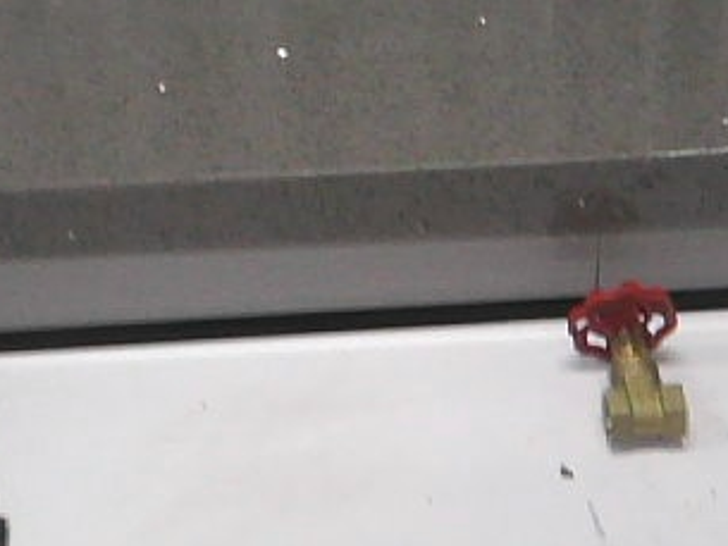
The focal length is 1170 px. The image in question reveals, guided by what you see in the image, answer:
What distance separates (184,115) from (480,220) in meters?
0.169

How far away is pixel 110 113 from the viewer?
625 mm

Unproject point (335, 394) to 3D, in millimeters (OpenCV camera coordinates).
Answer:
(-13, 58, 561)

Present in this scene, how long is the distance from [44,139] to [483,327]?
0.242 meters

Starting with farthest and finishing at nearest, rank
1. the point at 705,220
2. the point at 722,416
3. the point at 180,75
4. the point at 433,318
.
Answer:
the point at 180,75 > the point at 433,318 > the point at 705,220 > the point at 722,416

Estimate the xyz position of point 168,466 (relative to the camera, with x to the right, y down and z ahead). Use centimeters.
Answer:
(-8.6, 8.5, 52.9)

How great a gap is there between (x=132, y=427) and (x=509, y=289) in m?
0.196

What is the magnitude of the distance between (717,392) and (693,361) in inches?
0.95

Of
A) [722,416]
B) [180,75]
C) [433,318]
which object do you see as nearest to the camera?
[722,416]

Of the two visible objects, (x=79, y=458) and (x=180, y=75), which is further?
(x=180, y=75)

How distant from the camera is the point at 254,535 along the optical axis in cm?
48.9

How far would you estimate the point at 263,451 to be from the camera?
20.94 inches

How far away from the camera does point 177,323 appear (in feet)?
2.014

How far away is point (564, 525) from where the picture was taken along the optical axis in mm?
481

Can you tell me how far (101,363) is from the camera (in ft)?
1.948

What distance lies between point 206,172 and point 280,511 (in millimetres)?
164

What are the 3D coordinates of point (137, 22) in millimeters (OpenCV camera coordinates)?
(-142, -158, 741)

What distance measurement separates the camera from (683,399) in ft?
1.654

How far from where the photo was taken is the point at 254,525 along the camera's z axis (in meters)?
0.495

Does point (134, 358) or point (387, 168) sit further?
point (134, 358)

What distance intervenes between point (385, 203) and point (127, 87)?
183mm

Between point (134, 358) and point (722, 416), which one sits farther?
point (134, 358)

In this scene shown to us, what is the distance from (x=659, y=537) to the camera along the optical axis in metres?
0.470
